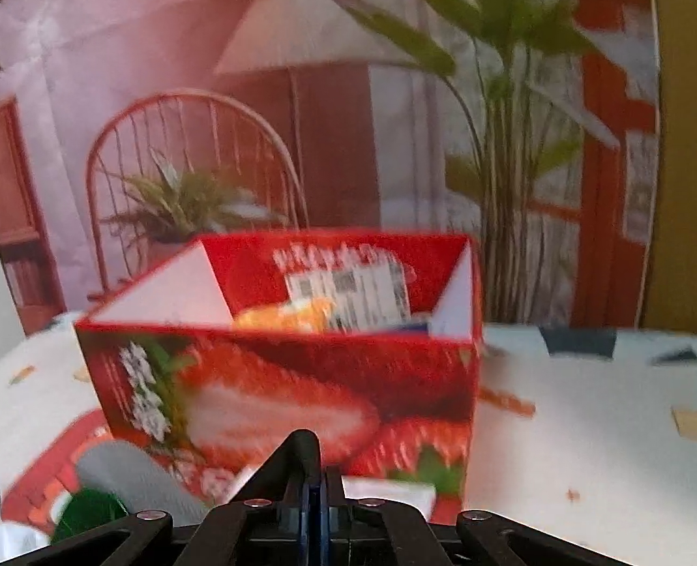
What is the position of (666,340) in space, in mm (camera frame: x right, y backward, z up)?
(405, -525, -54)

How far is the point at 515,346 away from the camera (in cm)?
53.3

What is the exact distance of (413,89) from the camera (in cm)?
62.3

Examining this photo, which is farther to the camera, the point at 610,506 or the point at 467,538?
the point at 610,506

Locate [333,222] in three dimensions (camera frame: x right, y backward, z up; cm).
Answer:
(-2.1, -72.3, 9.1)

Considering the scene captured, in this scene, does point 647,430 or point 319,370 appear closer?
point 319,370

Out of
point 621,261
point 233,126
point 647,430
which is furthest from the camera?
point 233,126

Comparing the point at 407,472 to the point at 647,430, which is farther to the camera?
the point at 647,430

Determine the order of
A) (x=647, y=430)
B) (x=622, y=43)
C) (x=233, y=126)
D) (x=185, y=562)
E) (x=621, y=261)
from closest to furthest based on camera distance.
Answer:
(x=185, y=562) < (x=647, y=430) < (x=622, y=43) < (x=621, y=261) < (x=233, y=126)

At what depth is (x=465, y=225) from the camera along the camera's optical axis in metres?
0.68

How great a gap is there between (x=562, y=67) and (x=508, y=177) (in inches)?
6.91

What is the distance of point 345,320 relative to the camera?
0.54 m

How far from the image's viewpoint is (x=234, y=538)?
0.07 metres

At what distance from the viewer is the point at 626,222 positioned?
1.976ft

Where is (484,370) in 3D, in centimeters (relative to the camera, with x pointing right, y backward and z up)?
(14.1, -48.9, -8.7)

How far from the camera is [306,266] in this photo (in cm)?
53.4

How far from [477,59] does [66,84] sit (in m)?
0.68

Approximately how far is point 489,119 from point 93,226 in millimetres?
703

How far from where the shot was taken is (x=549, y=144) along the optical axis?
1.968ft

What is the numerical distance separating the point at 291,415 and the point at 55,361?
0.43m

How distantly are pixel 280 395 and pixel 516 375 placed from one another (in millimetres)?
266

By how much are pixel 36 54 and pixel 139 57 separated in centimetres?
25.7

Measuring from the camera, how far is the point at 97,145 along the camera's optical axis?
0.76 m
